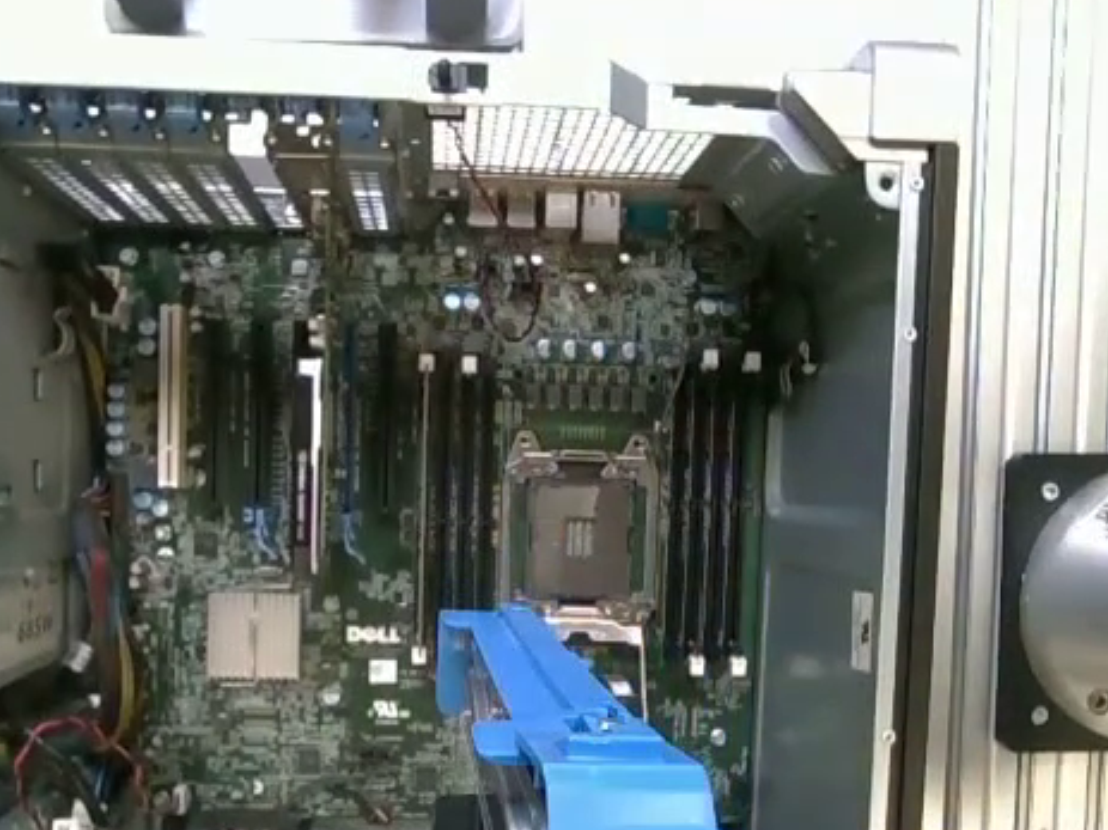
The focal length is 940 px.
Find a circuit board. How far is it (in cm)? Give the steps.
Location: (369, 438)
Endpoints: (420, 812), (437, 231)
Size in the image = √((437 - 420)² + (812 - 231)²) = 581 px
True size ≈ 28.5 cm
Depth = focal length × true size / size in the image = 940 × 28.5 / 581 = 46.1 cm
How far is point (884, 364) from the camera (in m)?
0.330
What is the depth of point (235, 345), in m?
0.449
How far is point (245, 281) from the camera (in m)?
0.448
